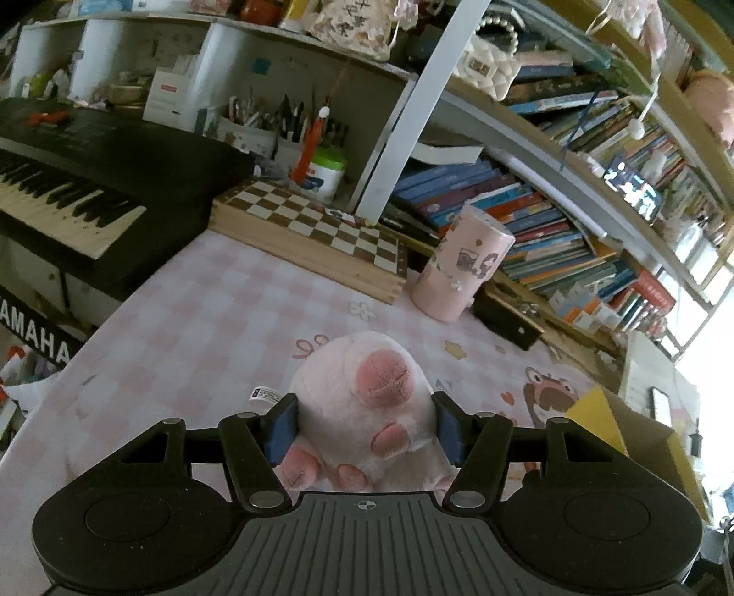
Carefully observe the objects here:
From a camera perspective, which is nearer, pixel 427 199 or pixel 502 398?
pixel 502 398

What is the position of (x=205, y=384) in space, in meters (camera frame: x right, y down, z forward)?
(-0.137, 0.057, 0.261)

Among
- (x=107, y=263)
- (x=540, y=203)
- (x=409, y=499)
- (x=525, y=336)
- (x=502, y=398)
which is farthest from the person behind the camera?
(x=540, y=203)

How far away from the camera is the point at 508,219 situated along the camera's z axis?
0.619 metres

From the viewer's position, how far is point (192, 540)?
4.4cm

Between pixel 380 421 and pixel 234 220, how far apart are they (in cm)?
38.5

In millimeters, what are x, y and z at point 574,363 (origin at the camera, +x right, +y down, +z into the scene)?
(416, 96, 605)

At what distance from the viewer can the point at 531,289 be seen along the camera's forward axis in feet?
2.292

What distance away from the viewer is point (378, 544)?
1.93 inches

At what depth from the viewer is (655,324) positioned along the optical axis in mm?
662

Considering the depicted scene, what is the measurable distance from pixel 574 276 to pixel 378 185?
18.93 inches

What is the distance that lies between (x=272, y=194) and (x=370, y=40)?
0.284m

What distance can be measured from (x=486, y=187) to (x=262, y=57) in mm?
606

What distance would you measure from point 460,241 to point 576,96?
37.6 cm

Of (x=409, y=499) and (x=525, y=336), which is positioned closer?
(x=409, y=499)

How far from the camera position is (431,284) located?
19.03 inches

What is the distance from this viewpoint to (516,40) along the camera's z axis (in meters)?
0.383

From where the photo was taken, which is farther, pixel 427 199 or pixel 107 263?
pixel 427 199

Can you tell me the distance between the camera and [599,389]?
31.0cm

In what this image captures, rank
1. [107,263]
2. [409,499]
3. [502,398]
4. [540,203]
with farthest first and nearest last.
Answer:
[540,203] > [502,398] > [107,263] > [409,499]

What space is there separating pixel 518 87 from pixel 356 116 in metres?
0.357

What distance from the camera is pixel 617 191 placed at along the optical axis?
508mm

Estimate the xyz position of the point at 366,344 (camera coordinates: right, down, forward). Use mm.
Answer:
(-1, 11, 137)
